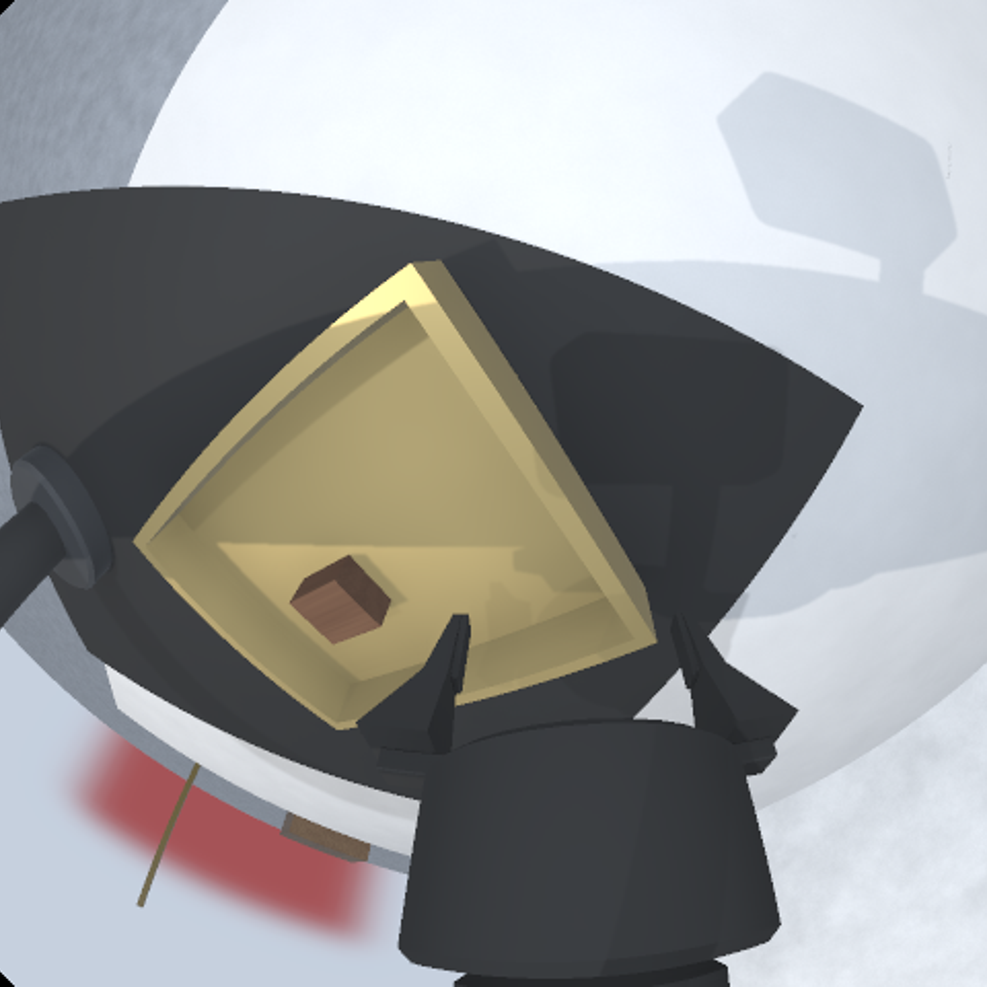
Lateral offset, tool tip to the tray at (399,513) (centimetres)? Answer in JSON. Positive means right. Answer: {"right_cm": -5.7}
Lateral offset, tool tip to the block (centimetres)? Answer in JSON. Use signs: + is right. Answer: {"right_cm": -8.1}
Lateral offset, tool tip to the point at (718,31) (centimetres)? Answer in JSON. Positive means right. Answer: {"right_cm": 3.8}
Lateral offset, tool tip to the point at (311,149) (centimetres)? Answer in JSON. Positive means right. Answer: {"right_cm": -7.5}
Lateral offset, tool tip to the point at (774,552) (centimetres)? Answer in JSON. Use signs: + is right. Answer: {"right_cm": 8.0}
